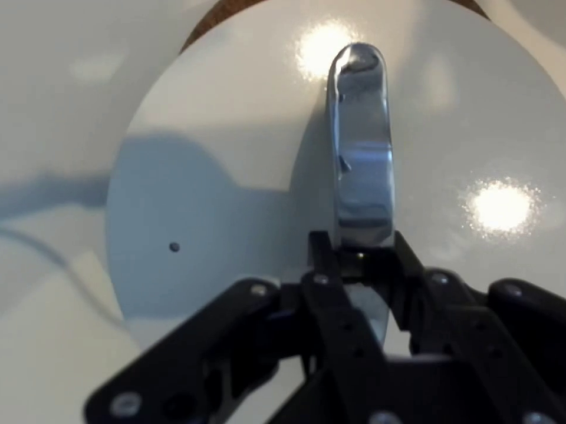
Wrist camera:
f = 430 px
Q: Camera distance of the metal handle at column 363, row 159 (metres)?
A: 0.16 metres or so.
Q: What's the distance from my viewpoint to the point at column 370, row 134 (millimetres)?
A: Roughly 159 millimetres from the viewpoint.
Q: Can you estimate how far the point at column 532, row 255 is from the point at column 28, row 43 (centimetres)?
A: Roughly 26 centimetres in a straight line.
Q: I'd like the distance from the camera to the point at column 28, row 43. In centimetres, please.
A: Its depth is about 21 centimetres.
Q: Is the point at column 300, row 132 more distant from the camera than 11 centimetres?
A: yes
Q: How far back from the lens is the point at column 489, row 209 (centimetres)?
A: 19 centimetres or so.
